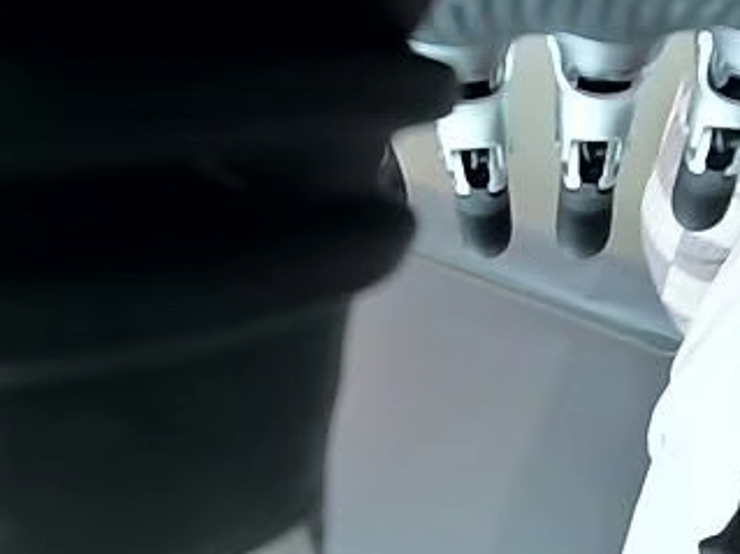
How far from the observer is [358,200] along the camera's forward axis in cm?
6.4

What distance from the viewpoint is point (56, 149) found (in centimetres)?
5.5

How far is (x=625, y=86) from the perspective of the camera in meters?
0.138

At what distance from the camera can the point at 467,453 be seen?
6.533ft

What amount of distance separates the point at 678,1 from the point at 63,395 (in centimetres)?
7.6

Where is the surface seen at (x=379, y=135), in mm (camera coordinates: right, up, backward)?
(1, 12, -64)

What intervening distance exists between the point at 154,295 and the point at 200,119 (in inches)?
0.54

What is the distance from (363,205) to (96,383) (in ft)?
0.084

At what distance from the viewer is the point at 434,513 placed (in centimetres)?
192.0

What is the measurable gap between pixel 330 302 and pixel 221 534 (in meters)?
0.023

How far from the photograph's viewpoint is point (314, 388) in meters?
0.065

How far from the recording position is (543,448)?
1.966m

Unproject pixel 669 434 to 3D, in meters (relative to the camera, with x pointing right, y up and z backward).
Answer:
(0.522, -0.275, -1.144)

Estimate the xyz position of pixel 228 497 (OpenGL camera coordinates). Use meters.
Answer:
(-0.012, -0.019, -0.063)

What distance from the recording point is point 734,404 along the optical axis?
0.755 m

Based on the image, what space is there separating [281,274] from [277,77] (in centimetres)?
1.5

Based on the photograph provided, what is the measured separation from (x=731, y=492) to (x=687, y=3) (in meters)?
0.697

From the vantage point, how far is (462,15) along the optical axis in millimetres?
86
